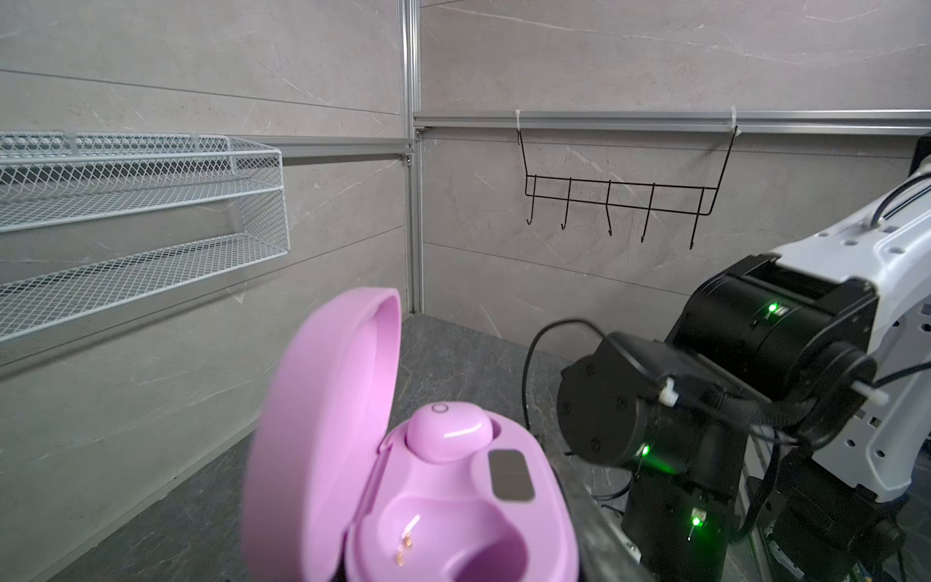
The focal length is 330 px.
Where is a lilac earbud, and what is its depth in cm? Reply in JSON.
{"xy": [451, 427], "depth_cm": 7.9}
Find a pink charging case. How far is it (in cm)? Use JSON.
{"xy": [434, 500], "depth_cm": 6.5}
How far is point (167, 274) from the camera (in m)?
0.364
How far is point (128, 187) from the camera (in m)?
0.357
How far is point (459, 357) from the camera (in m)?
0.741
